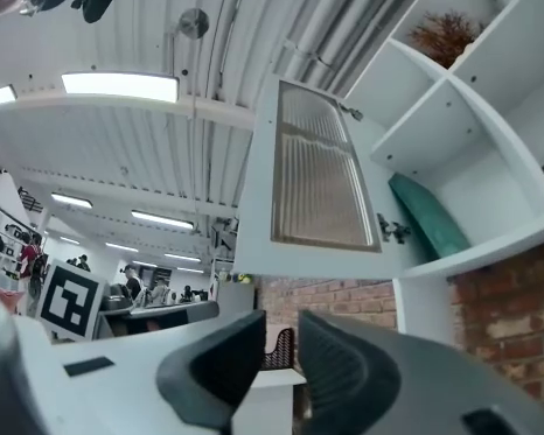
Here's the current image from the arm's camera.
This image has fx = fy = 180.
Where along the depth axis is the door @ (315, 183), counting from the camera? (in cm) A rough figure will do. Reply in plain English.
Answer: The door @ (315, 183) appears at a camera distance of 32 cm.
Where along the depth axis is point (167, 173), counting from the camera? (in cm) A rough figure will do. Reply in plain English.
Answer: Point (167, 173) appears at a camera distance of 251 cm.
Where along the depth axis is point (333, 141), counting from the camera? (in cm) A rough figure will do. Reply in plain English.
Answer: Point (333, 141) appears at a camera distance of 40 cm.
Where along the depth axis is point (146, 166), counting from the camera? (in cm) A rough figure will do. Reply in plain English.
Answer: Point (146, 166) appears at a camera distance of 237 cm.
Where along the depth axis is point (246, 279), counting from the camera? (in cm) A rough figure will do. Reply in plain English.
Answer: Point (246, 279) appears at a camera distance of 238 cm.
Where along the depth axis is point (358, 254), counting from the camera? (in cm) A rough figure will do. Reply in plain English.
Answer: Point (358, 254) appears at a camera distance of 27 cm.
